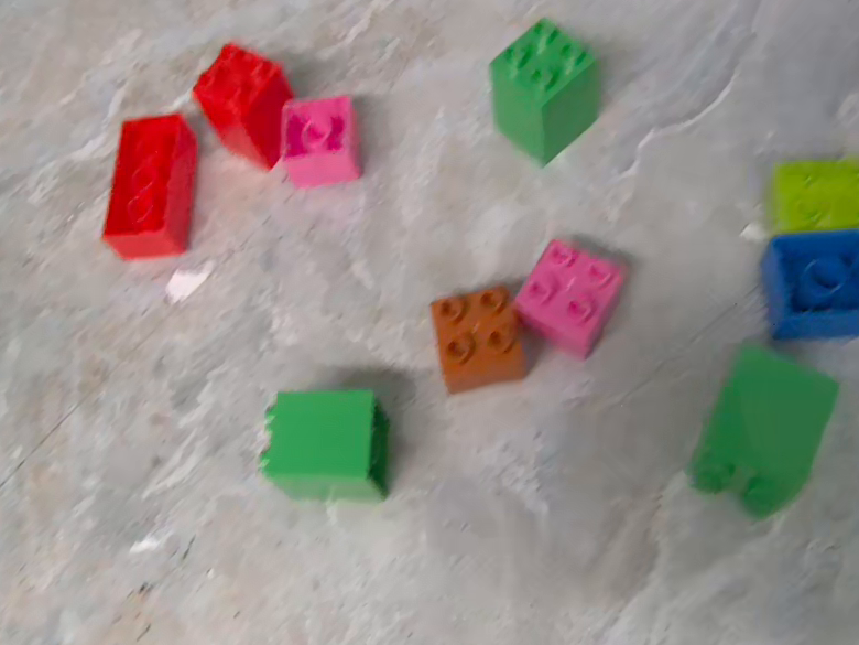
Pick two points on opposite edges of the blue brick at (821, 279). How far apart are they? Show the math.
Actual span ~ 3.8 cm
Edges: (818, 231), (825, 337)
Apparent span = sqrt((825 - 818)**2 + (337 - 231)**2) = 106 px
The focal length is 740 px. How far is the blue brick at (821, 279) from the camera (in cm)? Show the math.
Depth = focal length * actual span / apparent span = 740 * 3.8 / 106 = 26.5 cm
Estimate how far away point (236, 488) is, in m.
0.31
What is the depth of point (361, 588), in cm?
28.3
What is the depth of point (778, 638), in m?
0.25
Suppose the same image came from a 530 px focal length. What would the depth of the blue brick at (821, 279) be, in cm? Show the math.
Depth = focal length * actual span / apparent span = 530 * 3.8 / 106 = 19.0 cm
